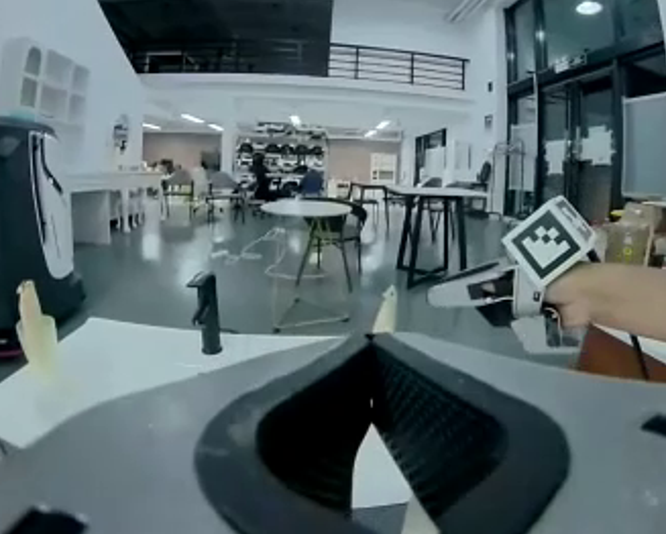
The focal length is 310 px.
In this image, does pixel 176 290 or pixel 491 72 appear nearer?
pixel 176 290

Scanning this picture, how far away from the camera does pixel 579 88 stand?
323.4 centimetres

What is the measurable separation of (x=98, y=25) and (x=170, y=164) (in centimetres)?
555.3

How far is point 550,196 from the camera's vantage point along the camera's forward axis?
436.9 centimetres

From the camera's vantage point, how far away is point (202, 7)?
17.790 feet

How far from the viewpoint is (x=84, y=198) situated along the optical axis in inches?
111.71

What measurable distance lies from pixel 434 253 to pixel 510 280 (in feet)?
10.308

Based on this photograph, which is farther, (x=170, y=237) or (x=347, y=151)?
(x=347, y=151)

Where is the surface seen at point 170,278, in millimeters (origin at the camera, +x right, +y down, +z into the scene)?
(-1309, 133, 2410)

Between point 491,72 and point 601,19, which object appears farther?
point 491,72

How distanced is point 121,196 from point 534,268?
14.638 feet

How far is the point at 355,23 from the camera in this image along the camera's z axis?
5.409 m

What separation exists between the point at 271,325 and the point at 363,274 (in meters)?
1.110

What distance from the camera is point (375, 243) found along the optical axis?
12.547 feet

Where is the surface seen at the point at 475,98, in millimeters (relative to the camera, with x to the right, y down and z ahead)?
(3194, -3643, 5670)

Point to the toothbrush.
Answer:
(383, 310)

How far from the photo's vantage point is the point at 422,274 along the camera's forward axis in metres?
2.491

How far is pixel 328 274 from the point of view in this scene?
2697 mm
